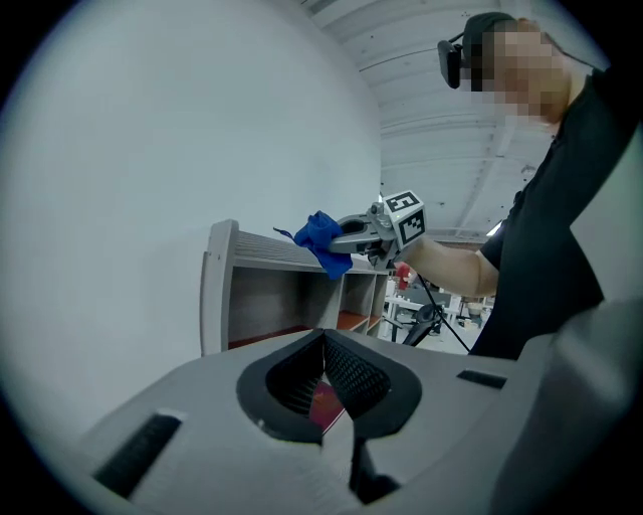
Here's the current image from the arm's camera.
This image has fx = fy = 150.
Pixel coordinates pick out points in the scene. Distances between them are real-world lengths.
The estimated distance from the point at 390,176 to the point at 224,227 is 2.938 meters.
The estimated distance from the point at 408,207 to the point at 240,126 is 0.419 meters.
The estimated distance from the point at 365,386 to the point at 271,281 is 0.374 meters.
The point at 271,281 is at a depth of 0.401 meters.
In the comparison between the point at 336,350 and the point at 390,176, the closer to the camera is the point at 336,350.
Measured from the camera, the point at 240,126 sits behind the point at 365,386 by 0.213 meters.
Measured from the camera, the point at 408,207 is 0.233 meters away.
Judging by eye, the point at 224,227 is 0.204 meters from the camera.
